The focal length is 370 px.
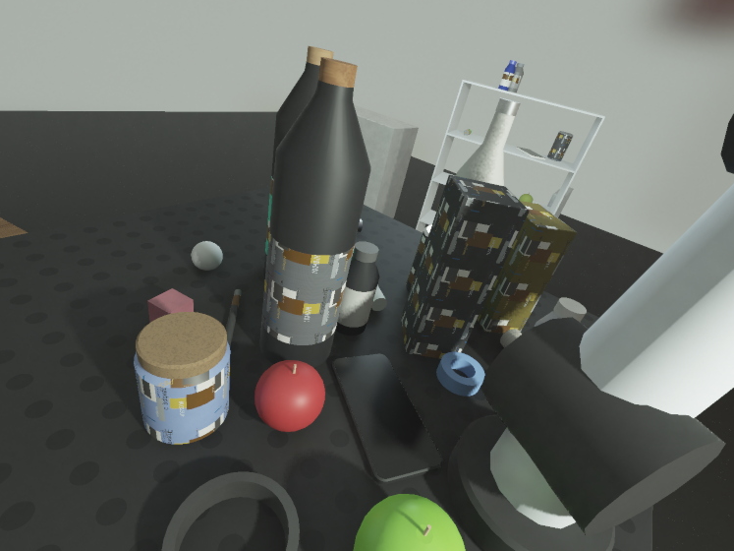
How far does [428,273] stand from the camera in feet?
1.495

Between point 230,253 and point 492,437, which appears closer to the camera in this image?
point 492,437

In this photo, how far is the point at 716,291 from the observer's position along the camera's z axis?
8.81 inches

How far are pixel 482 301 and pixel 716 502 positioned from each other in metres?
1.789

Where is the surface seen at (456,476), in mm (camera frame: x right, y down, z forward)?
(80, 181, 335)

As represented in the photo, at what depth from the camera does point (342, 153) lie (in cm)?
31.2

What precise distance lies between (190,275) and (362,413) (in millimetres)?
322

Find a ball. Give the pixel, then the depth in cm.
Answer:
[206, 256], 52.8 cm

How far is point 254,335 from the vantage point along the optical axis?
1.519 ft

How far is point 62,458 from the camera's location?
0.298 m

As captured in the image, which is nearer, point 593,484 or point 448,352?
point 593,484

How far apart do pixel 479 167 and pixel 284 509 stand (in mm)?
504

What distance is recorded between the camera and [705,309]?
226mm

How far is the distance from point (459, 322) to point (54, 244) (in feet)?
1.879

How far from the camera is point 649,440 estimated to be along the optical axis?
0.227 m

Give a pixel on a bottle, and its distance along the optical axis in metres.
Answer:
(359, 289), 0.461 metres

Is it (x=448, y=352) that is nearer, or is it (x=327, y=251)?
(x=327, y=251)

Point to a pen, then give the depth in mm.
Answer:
(233, 315), 471 mm

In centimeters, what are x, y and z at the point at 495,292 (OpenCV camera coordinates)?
(19.0, 2.6, 55.8)

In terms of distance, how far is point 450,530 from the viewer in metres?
0.252
